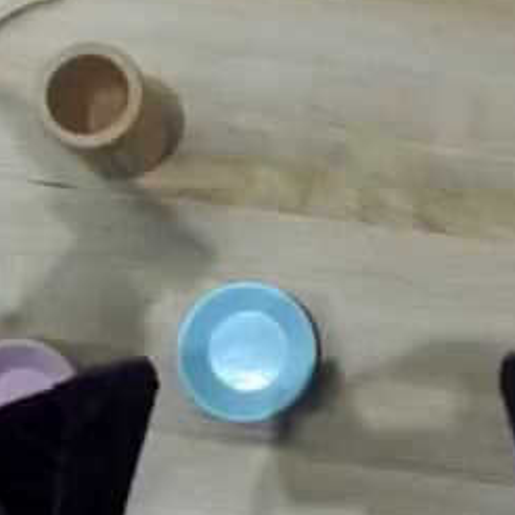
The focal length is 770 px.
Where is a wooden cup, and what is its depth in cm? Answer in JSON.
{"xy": [109, 112], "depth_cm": 43.2}
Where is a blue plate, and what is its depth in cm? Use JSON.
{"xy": [250, 352], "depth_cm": 43.1}
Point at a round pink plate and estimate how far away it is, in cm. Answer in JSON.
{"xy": [21, 365], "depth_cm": 43.9}
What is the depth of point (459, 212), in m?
0.44
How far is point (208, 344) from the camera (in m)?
0.43
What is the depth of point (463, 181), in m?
0.44
